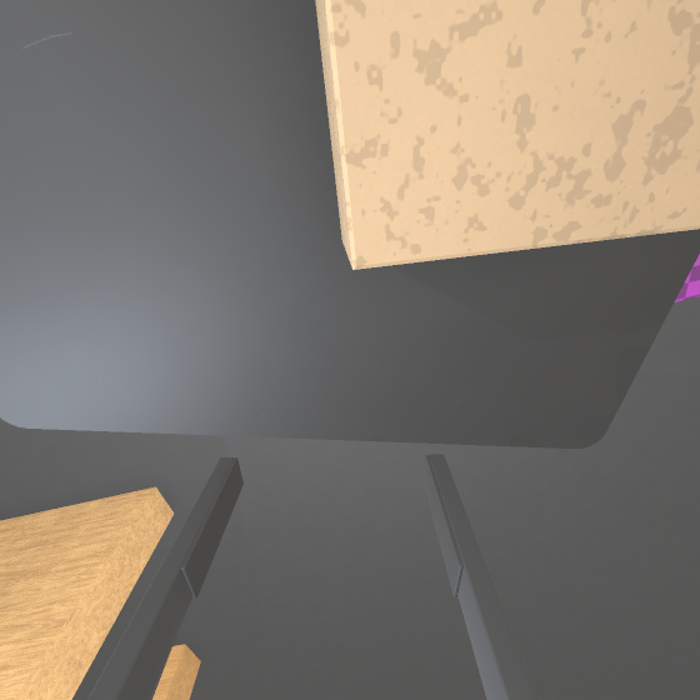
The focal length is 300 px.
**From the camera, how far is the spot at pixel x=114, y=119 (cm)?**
12.8 cm, roughly.

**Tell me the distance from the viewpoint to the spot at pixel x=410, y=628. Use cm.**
That's 157.9 cm.

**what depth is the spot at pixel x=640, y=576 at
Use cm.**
It's about 148.7 cm away.

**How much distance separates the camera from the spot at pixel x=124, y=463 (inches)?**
Looks like 41.7 in.

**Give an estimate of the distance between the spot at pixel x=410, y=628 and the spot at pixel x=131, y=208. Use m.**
Close to 2.151 m.

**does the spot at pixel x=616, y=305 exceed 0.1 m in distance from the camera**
yes

